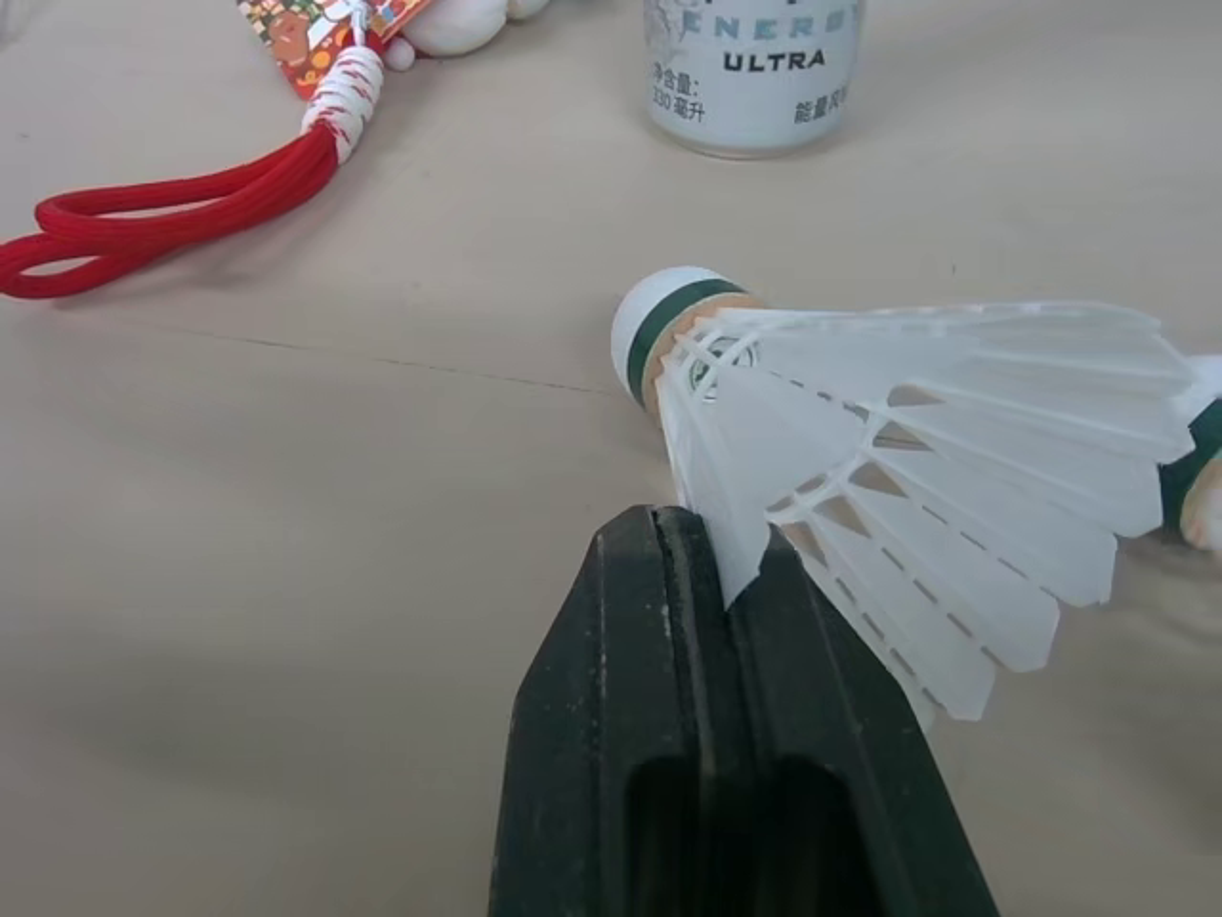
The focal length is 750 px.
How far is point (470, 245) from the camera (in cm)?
16.8
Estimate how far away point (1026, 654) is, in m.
0.096
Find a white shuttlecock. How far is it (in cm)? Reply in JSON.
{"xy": [951, 463], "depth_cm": 11.3}
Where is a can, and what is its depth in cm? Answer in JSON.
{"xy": [749, 75], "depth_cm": 17.9}
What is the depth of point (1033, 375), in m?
0.112
